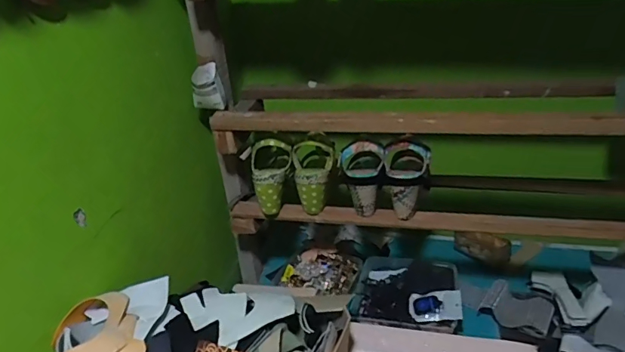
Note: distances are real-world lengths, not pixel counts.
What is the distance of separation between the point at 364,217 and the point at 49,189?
20.48 inches

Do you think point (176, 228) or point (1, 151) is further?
point (176, 228)

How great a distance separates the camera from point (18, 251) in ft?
1.746

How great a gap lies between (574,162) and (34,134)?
1.079 meters

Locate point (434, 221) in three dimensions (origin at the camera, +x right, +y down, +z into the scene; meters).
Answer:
(0.225, 0.084, 0.846)

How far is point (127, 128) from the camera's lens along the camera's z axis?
72.8 cm

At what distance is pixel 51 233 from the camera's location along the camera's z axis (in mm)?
582

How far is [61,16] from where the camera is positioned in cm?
57.0

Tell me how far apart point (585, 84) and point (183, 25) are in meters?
0.742

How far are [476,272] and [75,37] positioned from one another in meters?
0.976

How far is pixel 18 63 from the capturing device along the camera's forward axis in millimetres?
526

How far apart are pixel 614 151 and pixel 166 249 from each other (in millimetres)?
1001

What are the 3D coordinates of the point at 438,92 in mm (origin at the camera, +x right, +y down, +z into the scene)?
(240, -159, 876)

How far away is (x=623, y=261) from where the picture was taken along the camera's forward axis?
92.2cm

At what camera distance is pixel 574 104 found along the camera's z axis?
84.9cm

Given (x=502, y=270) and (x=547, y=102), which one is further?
(x=502, y=270)

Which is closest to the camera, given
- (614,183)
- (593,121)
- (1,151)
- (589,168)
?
(1,151)

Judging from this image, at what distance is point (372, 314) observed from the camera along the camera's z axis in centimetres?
90.4

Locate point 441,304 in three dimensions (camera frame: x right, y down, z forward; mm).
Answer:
(248, 246, 884)

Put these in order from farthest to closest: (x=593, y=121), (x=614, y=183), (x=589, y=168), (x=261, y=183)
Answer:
(x=589, y=168) > (x=614, y=183) > (x=261, y=183) > (x=593, y=121)

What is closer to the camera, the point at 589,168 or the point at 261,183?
the point at 261,183

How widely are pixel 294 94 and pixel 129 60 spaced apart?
13.44 inches

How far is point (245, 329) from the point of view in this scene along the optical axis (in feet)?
1.961
